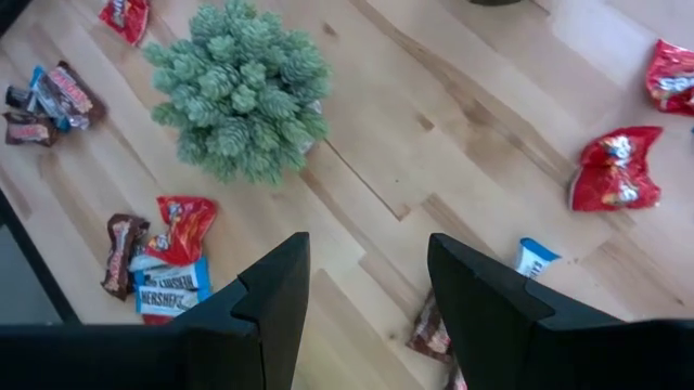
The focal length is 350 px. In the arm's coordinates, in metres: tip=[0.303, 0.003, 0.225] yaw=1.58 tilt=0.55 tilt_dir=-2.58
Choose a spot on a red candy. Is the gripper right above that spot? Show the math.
Red candy: at (670, 70)
Going straight down, the gripper lands at: (432, 235)
Gap right in the picture ≈ 0.190 m
Gap up in the picture ≈ 0.135 m
Picture right, in the arm's axes = (cos(yaw), sin(yaw)) = (cos(1.58), sin(1.58)) = (-0.009, 1.000)
Picture up, in the arm's axes = (-sin(yaw), cos(yaw)) = (-1.000, -0.009)
Move = gap right × picture right + gap up × picture up = 0.190 × (-0.009, 1.000) + 0.135 × (-1.000, -0.009) = (-0.137, 0.189) m
New position = tip + move = (0.303, 0.003) + (-0.137, 0.189) = (0.166, 0.192) m
Distance to move = √((-0.137)² + 0.189²) = 0.233 m
Lined up (within 0.02 m)? 0.233 ≥ 0.02, so no
